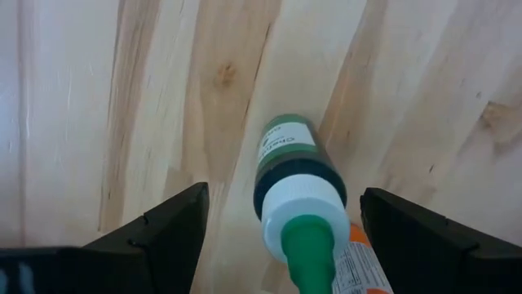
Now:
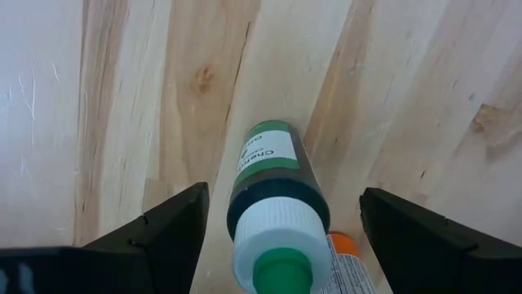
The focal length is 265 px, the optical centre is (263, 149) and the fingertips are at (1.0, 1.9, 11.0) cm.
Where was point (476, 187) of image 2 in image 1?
[483, 182]
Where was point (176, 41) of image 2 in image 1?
[202, 39]
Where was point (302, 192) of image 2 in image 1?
[321, 170]
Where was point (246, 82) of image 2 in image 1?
[266, 78]
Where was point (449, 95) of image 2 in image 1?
[457, 93]
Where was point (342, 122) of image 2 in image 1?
[354, 117]
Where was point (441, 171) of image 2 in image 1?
[449, 166]
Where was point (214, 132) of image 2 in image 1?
[235, 124]
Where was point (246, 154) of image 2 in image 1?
[268, 142]
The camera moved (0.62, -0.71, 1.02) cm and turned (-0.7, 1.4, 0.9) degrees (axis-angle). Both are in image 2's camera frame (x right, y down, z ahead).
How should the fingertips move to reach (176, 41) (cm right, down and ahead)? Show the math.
Same point in image 1: (202, 39)
Lens distortion: small
With the camera's turn undone = (202, 39) rotated by (0.7, -1.4, -0.9) degrees = (193, 36)
Parallax in x = 193 − 176 = 17 px
Pixels from centre = 193 − 263 = -70 px
Depth = (focal length × move right − pixels from centre × move ahead) ÷ parallax = (265 × 0.62 − (-70) × 1.02) ÷ 17 = (164.3 − (-71.4)) ÷ 17 = 235.7 ÷ 17 = 13.9 cm
Right of the camera = (x − centre x) × depth ÷ focal length = (176 − 263) × 13.9 ÷ 265 = -4.6 cm
Down from the camera = (y − centre y) × depth ÷ focal length = (41 − 149) × 13.9 ÷ 265 = -5.7 cm
Offset = (right, down, depth) − fingertips = (-4.6, -5.7, 13.9) − (1.0, 1.9, 11.0) = (-5.6, -7.6, 2.9) cm
Is that point where the fingertips would close? no
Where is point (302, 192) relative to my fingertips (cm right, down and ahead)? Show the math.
Same point in image 1: (321, 170)
Lens distortion: small
With the camera's turn undone = (321, 170) rotated by (0.7, -1.4, -0.9) degrees = (314, 166)
Parallax in y = 166 − 192 = -26 px
Pixels from centre = 166 − 149 = 17 px
Depth = (focal length × move down − pixels from centre × move ahead) ÷ parallax = (265 × (-0.71) − 17 × 1.02) ÷ (-26) = (-188.15 − 17.34) ÷ (-26) = -205.49 ÷ (-26) = 7.9 cm
Right of the camera = (x − centre x) × depth ÷ focal length = (302 − 263) × 7.9 ÷ 265 = 1.2 cm
Down from the camera = (y − centre y) × depth ÷ focal length = (192 − 149) × 7.9 ÷ 265 = 1.3 cm
Offset = (right, down, depth) − fingertips = (1.2, 1.3, 7.9) − (1.0, 1.9, 11.0) = (0.2, -0.6, -3.1) cm
Is that point where the fingertips would close? maybe
